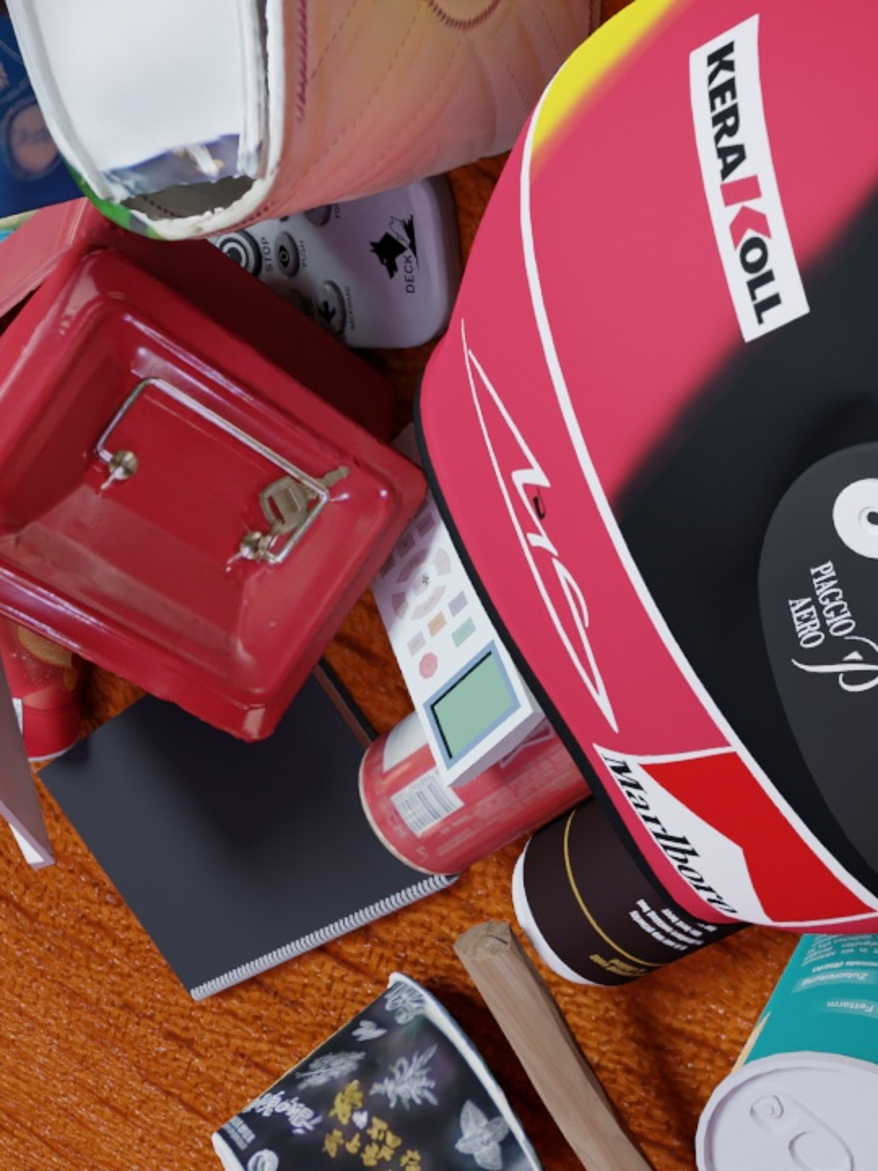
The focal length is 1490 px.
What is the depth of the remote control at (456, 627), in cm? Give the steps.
Edge pixels: (396, 542), (507, 756)
Actual span across the line of sight: about 9.2 cm
Apparent span = sqrt((507 - 396)^2 + (756 - 542)^2) = 241 px
Distance = focal length * actual span / apparent span = 1490 * 9.2 / 241 = 56.9 cm
